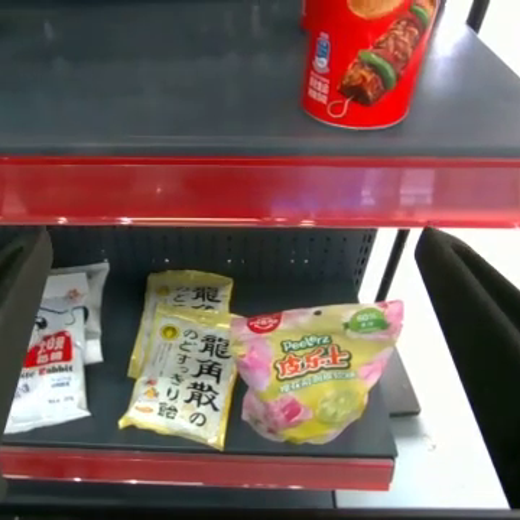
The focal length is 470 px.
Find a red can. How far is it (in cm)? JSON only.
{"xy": [367, 33], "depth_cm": 24.2}
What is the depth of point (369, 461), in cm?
57.4
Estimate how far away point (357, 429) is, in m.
0.59
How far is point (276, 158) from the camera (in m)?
0.26
